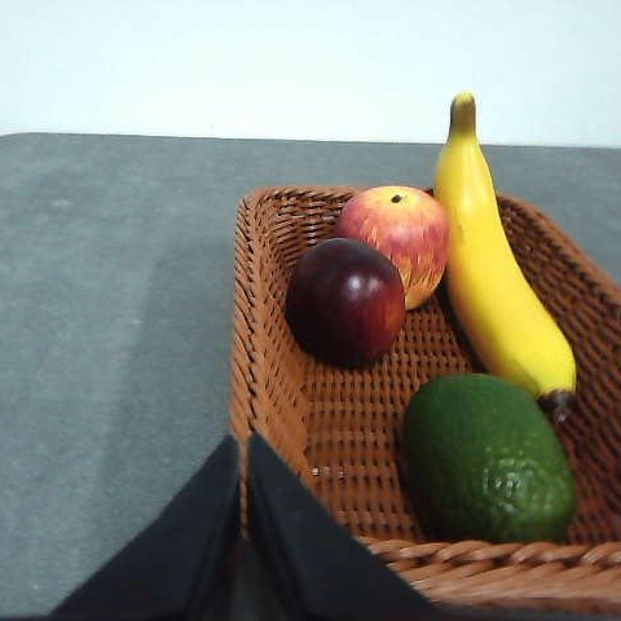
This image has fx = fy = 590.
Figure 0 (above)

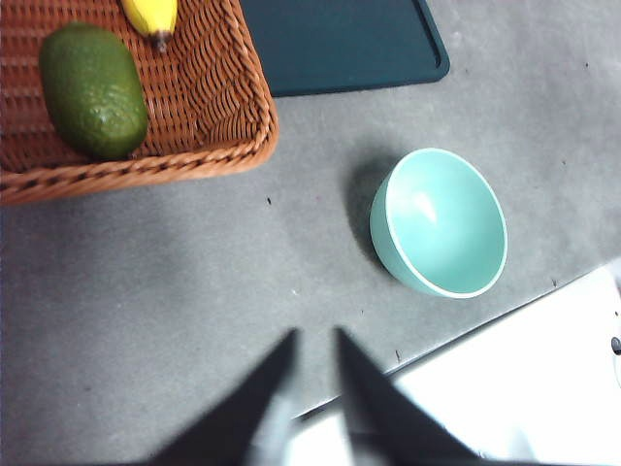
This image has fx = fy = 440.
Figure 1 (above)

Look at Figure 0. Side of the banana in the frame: right.
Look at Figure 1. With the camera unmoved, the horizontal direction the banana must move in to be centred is right.
